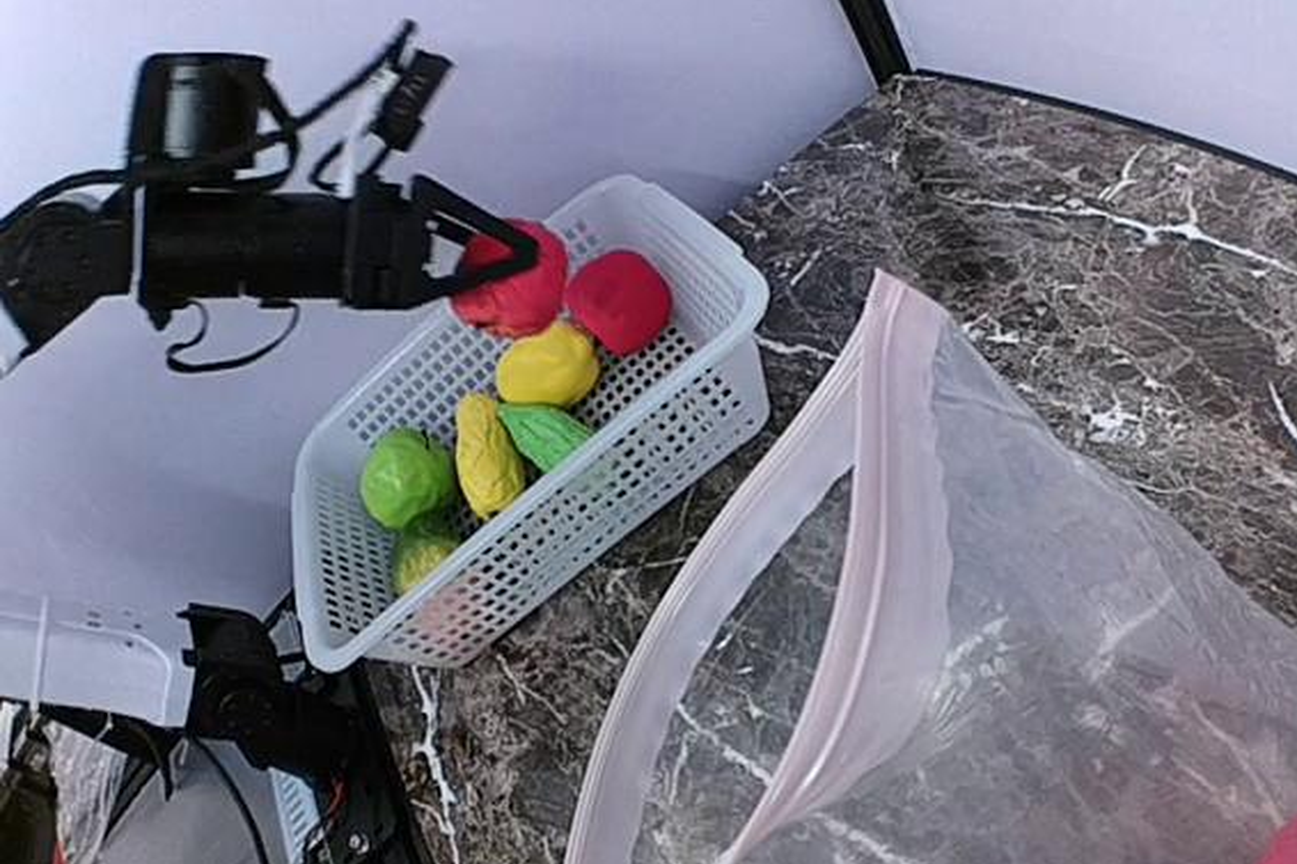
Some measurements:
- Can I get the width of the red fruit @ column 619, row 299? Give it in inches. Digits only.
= 2.8
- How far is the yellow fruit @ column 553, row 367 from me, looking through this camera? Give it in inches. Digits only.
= 21.3
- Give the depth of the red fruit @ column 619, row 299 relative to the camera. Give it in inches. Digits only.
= 20.9
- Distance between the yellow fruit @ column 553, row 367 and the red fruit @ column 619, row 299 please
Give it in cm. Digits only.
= 6.7
